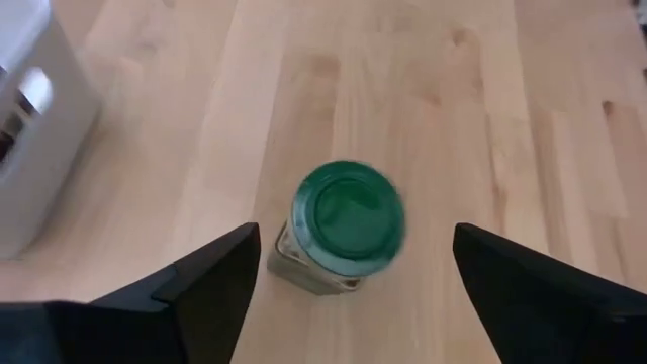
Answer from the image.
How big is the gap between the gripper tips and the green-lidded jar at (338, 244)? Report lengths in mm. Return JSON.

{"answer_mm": 9}

